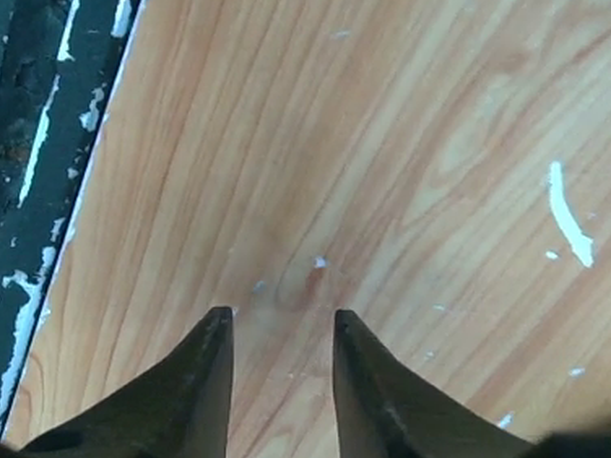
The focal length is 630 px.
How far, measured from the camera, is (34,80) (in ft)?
0.402

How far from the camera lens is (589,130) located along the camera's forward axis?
0.471 feet

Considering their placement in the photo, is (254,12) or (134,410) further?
(254,12)

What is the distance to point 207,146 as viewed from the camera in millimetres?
134

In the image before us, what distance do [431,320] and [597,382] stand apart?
6.1 cm

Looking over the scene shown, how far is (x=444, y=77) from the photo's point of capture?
13.3 cm

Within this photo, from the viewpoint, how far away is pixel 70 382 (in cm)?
16.3

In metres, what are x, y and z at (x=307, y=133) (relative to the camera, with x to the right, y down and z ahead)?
(0.000, -0.020, 0.136)

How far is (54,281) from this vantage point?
0.147m

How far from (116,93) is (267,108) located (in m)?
0.031

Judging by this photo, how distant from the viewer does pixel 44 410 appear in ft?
0.548

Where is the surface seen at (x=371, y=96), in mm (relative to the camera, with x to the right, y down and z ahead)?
(14, -28, 133)

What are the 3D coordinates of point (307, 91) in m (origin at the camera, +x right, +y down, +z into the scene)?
(0.000, -0.028, 0.131)

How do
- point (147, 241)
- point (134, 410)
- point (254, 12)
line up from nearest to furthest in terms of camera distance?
point (134, 410) → point (254, 12) → point (147, 241)

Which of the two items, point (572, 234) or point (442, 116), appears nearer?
point (442, 116)

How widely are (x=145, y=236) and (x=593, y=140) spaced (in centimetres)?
10.4

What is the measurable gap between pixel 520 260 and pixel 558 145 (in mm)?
31

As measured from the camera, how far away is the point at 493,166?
14.6 cm

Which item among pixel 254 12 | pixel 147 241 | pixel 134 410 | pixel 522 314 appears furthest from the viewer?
pixel 522 314

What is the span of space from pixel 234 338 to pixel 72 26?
0.276 ft

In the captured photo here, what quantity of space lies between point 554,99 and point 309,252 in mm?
64

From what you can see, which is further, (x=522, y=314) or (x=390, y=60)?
(x=522, y=314)

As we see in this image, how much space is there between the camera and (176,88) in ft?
0.416
